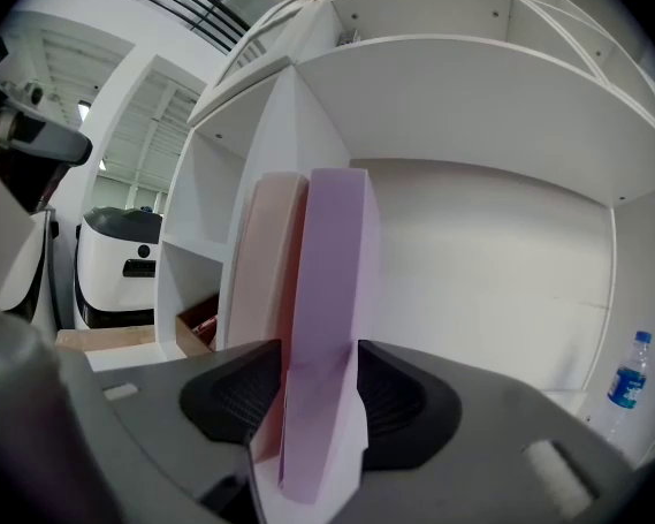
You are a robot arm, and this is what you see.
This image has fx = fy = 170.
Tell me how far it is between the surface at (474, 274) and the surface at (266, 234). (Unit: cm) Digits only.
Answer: 36.7
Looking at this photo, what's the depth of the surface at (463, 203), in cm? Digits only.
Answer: 29.2
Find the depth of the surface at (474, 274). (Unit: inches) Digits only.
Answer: 11.0
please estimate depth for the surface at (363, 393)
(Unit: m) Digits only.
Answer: 0.084
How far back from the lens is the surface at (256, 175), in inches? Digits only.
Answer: 5.8
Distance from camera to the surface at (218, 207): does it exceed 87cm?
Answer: no
